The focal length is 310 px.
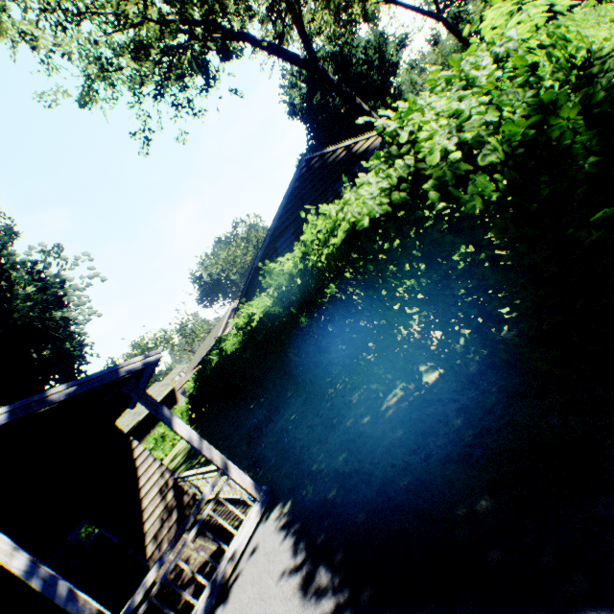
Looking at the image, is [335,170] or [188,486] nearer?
[188,486]

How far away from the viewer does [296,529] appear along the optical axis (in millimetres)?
4770

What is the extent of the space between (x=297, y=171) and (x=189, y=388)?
19923 mm

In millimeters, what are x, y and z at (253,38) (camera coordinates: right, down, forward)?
(-2657, -13381, 15320)

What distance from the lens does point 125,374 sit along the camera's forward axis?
209 inches

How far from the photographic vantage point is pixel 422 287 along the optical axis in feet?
10.4

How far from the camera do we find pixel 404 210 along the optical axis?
2729mm

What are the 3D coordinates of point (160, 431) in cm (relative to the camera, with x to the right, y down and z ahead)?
(-1321, 1122, 2772)

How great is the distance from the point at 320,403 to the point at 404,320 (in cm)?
498

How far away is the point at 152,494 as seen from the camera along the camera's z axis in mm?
9141

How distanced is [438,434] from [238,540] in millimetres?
4233

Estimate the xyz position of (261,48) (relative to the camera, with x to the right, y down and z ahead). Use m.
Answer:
(-2.28, -12.92, 15.34)

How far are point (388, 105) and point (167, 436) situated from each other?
71.8 m

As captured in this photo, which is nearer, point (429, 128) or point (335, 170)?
point (429, 128)

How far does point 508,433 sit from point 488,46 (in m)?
3.32

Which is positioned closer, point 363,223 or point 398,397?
point 363,223

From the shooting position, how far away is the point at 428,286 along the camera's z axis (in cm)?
315

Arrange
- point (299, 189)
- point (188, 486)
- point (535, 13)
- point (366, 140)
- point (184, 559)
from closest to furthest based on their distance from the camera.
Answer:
point (535, 13), point (184, 559), point (188, 486), point (299, 189), point (366, 140)

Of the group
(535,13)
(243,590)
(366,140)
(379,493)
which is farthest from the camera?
(366,140)

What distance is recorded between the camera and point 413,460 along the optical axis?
3.91 meters

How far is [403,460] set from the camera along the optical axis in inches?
159

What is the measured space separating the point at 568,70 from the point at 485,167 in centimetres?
108

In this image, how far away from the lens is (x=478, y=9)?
119 ft
